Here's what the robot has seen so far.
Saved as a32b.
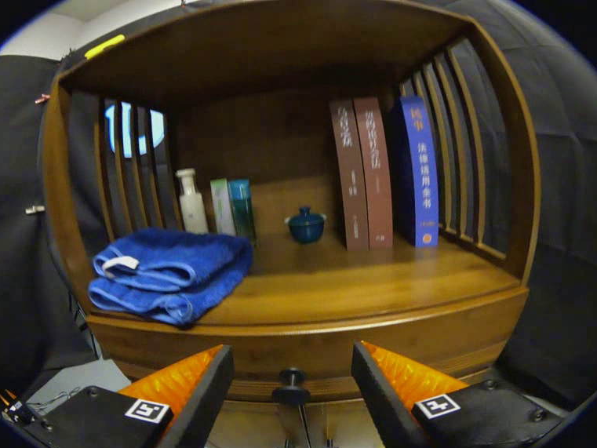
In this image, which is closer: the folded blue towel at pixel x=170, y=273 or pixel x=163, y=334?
Should be pixel x=163, y=334.
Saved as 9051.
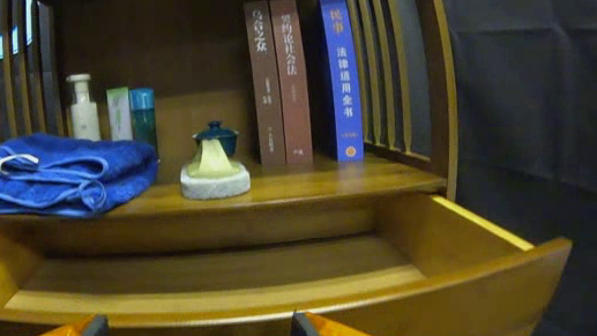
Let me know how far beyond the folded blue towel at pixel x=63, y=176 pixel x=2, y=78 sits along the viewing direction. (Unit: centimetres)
Pixel x=2, y=78 is farther by 7.5 cm.
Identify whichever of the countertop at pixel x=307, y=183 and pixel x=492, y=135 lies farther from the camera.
That's pixel x=492, y=135.
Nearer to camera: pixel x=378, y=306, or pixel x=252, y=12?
The closer one is pixel x=378, y=306.
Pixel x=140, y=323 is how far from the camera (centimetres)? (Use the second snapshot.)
Looks like 15.9 cm.
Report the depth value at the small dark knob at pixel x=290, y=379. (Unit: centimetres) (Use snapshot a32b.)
20.3 cm.
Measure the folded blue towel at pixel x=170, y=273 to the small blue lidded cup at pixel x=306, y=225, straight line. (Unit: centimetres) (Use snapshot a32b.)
Straight line: 24.5 cm.
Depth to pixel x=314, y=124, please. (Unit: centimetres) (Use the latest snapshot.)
Around 62.5 cm.
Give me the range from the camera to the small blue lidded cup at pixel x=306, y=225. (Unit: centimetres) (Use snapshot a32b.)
I'd say 43.1 cm.
